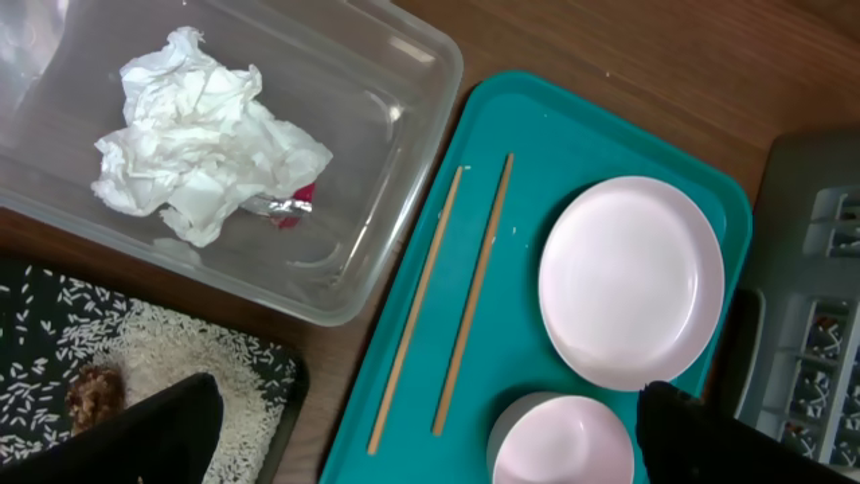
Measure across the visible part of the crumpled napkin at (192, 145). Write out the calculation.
Actual size ~ 11.5 cm
Endpoints: (120, 210), (261, 86)
Size in the image = sqrt((261 - 120)**2 + (210 - 86)**2) = 188 px
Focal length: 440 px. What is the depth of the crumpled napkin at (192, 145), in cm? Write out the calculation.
Distance = focal length * actual size / size in the image = 440 * 11.5 / 188 = 26.9 cm
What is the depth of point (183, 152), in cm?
26.5
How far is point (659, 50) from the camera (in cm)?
41.0
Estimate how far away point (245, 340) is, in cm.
31.9
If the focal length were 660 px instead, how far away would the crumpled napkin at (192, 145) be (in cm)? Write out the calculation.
Distance = focal length * actual size / size in the image = 660 * 11.5 / 188 = 40.4 cm
